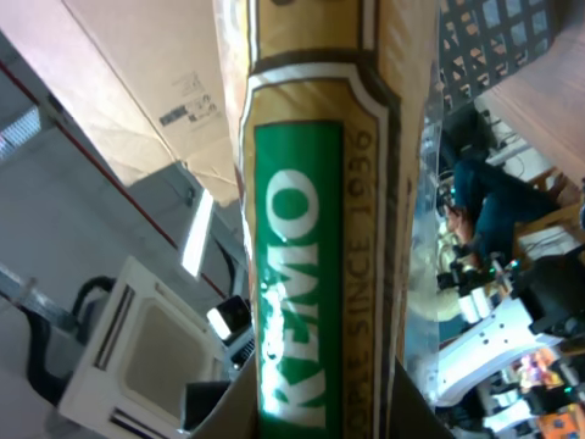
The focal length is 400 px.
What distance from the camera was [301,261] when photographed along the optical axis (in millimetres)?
58

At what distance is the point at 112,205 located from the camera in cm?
341.0

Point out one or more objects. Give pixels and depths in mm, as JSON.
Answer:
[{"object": "air conditioner", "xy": [137, 342], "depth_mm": 2400}, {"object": "pack", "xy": [316, 209], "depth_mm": 57}]

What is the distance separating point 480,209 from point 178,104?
1832 mm

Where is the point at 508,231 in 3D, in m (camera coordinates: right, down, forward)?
(1.151, 0.062, 2.013)

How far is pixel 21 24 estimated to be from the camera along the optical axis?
81.4 centimetres

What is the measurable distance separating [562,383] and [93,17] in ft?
5.830

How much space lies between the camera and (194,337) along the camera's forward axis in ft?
9.519

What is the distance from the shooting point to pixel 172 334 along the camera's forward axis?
106.96 inches

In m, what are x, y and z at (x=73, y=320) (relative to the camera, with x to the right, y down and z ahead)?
(-1.211, 0.560, 2.292)

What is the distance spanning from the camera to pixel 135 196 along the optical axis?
366.8cm

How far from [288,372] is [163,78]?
35.94 inches

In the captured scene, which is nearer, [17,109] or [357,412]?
[357,412]

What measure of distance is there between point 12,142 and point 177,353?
5.718ft

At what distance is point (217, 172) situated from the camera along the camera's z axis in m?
0.991

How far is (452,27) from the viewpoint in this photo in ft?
1.230

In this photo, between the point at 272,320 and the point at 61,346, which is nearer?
the point at 272,320

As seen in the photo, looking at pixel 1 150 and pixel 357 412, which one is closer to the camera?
pixel 357 412
